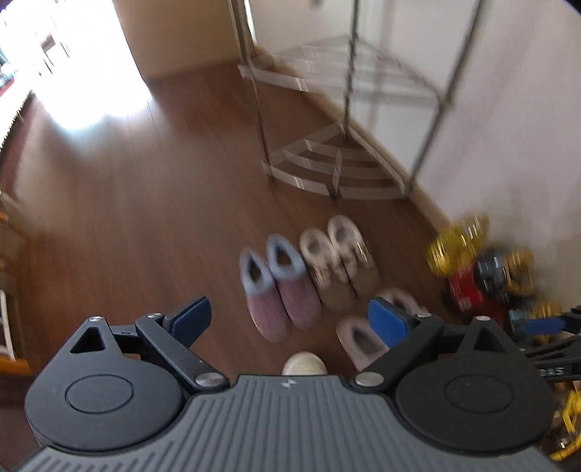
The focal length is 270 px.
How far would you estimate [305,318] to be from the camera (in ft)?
2.469

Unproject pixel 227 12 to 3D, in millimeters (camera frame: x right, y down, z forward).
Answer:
(-366, -1273, 1101)

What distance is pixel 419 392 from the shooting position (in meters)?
0.052

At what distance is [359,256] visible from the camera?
77.1 centimetres

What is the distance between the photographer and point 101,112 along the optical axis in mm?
1315

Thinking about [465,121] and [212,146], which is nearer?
[465,121]

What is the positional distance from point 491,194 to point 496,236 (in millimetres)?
126

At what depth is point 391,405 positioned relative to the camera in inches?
2.00

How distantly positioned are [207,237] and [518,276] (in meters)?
0.940

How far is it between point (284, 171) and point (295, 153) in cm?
10.2

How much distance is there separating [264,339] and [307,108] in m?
0.991

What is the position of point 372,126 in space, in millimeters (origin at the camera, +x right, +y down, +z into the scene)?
(283, -400, 879)

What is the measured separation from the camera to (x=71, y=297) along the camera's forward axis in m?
0.837

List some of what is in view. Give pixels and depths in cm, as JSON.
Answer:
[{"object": "metal corner shoe rack", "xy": [345, 171], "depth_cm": 99.6}]

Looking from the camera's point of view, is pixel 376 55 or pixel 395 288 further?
pixel 395 288

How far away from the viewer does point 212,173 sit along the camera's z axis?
1.030m

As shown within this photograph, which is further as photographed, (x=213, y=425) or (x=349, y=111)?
(x=349, y=111)

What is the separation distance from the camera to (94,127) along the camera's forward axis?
125.7cm
